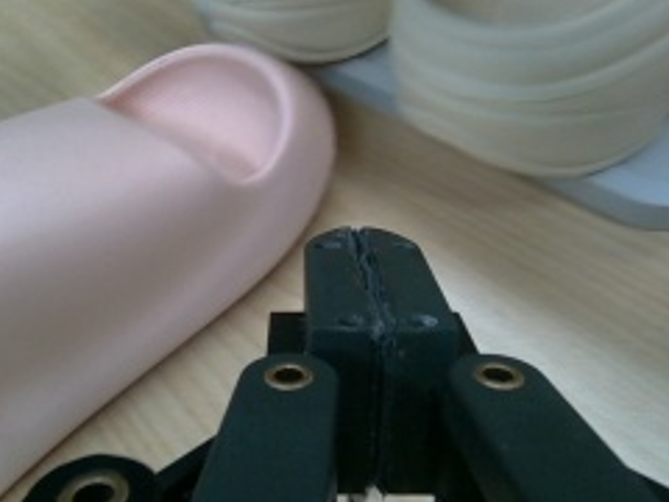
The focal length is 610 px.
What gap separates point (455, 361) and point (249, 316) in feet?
0.426

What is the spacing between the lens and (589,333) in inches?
6.79

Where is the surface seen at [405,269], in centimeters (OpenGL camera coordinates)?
(1.1, -0.3, -9.3)

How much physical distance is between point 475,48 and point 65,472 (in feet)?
0.447

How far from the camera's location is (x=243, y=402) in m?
0.067

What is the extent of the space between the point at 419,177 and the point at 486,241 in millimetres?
35

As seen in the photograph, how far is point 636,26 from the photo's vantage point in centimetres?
14.8

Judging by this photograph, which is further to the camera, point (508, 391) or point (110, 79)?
point (110, 79)

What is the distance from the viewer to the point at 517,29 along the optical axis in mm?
150

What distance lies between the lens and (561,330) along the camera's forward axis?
17.4 centimetres

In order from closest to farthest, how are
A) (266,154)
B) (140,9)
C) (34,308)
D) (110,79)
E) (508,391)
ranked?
1. (508,391)
2. (34,308)
3. (266,154)
4. (110,79)
5. (140,9)

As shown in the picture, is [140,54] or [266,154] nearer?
[266,154]

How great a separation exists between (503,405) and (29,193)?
139 millimetres

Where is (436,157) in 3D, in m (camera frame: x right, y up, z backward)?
(0.036, 0.033, -0.217)

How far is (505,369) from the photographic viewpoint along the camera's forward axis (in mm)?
75

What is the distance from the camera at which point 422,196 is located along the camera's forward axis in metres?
0.209

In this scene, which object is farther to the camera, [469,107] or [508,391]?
[469,107]

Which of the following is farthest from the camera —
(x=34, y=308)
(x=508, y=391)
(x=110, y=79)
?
(x=110, y=79)

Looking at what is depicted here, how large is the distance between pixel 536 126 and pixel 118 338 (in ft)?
0.438

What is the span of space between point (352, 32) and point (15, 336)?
153mm

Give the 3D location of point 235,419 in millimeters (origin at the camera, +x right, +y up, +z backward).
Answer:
(-11, -18, -65)

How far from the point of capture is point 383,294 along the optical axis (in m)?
0.088

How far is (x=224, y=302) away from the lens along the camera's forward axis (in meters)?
0.197
